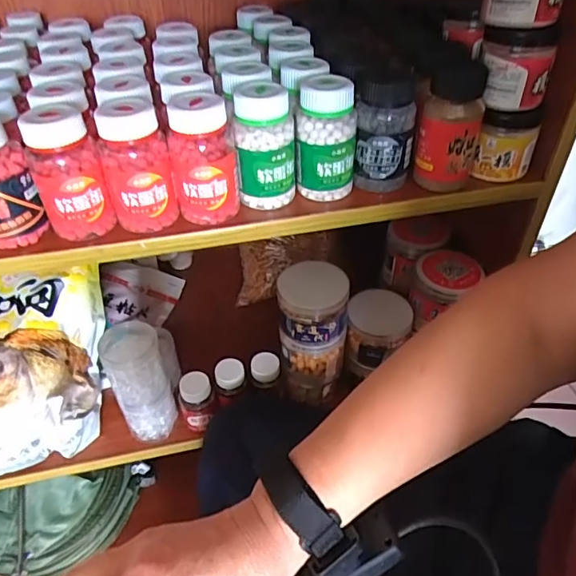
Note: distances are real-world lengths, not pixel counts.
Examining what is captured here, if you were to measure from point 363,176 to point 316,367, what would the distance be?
0.25 metres

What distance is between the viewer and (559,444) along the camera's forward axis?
16.83 inches

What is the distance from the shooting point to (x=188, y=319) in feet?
2.57

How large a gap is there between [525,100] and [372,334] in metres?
0.29

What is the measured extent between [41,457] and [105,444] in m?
0.07

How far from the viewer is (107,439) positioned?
2.107 feet

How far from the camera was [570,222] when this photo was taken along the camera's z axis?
1088 mm

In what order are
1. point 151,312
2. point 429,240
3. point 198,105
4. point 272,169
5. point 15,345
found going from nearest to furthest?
point 198,105, point 272,169, point 15,345, point 429,240, point 151,312

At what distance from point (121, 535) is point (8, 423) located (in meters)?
0.40

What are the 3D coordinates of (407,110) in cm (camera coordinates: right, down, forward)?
(10.4, -15.5, 42.7)

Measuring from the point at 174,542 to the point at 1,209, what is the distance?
0.28 m

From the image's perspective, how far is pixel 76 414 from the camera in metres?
0.59

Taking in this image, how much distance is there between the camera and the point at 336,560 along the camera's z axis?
0.29 metres

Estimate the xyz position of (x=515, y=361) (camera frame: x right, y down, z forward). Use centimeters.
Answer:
(13.7, 4.4, 29.4)

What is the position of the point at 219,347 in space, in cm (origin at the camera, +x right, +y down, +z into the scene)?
(-11.2, 9.6, 80.0)

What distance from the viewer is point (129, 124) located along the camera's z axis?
1.230 ft

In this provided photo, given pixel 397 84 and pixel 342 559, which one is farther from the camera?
pixel 397 84

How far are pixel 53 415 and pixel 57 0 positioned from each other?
0.51m

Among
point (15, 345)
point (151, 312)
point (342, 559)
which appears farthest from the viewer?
point (151, 312)

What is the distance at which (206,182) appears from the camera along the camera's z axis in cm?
40.7

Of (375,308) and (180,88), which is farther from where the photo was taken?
(375,308)

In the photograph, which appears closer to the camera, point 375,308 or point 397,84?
point 397,84

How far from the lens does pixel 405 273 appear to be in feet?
2.16
